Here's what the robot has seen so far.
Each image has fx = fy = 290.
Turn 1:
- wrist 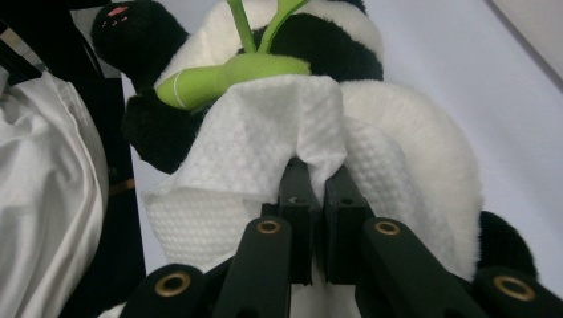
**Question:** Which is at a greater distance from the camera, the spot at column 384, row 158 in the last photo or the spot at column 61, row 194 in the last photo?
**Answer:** the spot at column 61, row 194 in the last photo

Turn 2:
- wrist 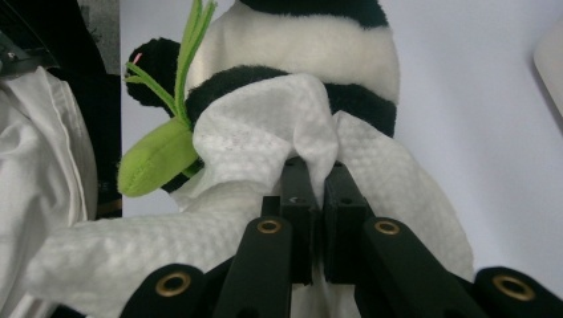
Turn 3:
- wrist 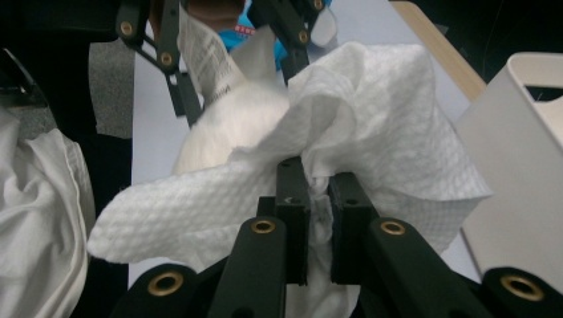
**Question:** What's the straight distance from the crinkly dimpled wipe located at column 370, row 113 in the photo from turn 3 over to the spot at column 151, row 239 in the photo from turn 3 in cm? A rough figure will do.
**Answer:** 8 cm

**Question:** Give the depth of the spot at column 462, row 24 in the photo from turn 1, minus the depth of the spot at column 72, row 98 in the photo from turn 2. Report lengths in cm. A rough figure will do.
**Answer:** -5 cm

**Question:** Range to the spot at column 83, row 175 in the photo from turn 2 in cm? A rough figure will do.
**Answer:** 30 cm

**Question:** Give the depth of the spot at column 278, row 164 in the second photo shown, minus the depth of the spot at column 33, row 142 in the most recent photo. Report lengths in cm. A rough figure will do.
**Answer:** -26 cm

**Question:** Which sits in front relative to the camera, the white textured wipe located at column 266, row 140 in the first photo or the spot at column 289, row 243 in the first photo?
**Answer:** the spot at column 289, row 243 in the first photo

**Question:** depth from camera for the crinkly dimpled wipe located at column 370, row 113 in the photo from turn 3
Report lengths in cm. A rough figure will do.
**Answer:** 8 cm

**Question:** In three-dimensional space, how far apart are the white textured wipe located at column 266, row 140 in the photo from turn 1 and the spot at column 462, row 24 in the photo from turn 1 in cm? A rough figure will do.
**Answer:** 29 cm

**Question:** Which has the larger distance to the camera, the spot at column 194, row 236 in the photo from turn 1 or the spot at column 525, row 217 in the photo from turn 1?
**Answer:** the spot at column 525, row 217 in the photo from turn 1

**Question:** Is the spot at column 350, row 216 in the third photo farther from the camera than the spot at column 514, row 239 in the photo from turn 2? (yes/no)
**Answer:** no

